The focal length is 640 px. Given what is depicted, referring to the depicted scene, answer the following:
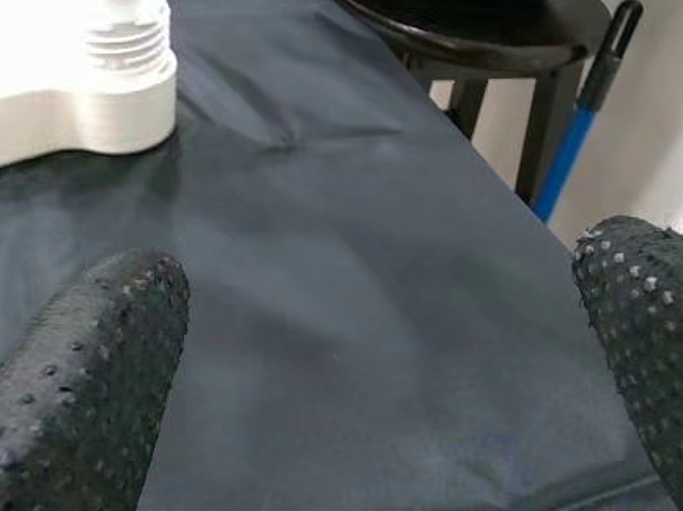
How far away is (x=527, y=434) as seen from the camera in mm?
228

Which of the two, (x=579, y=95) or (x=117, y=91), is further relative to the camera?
(x=579, y=95)

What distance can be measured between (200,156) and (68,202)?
0.225ft

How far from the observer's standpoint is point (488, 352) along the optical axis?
0.827ft

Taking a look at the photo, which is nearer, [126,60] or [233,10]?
[126,60]

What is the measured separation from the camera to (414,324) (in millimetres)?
260

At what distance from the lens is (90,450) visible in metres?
0.067

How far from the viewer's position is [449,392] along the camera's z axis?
0.238 meters

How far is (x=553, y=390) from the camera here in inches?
9.49

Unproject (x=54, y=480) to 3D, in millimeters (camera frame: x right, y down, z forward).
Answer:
(-27, 21, 62)

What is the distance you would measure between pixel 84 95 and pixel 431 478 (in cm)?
21.5

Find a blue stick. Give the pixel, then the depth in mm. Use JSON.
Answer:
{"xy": [565, 161], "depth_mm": 658}

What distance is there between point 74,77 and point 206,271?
104 mm

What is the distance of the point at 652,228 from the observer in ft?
0.305

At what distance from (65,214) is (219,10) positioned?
23.4cm

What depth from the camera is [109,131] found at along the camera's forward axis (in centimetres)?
29.3

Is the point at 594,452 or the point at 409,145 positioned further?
the point at 409,145

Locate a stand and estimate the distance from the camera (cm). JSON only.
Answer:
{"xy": [501, 43], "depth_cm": 52.1}

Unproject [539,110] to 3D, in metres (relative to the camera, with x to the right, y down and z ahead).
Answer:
(0.203, -0.149, 0.640)
